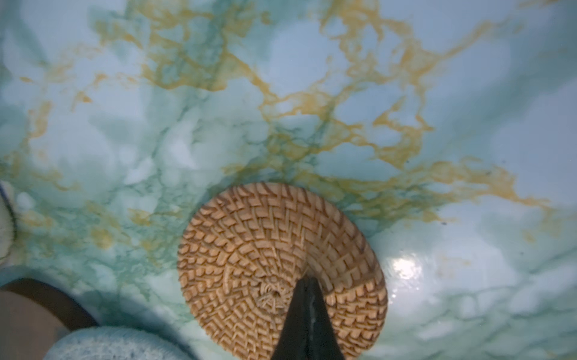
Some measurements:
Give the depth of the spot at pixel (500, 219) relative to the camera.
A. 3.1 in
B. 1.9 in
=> A
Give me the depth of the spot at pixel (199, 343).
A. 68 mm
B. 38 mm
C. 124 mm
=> C
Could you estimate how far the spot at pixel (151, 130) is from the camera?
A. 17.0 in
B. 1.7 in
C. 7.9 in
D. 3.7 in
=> D
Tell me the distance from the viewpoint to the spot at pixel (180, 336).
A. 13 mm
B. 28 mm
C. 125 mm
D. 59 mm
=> C
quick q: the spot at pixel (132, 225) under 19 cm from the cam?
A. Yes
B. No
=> A
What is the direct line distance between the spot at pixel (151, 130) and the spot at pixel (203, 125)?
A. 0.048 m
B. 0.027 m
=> B
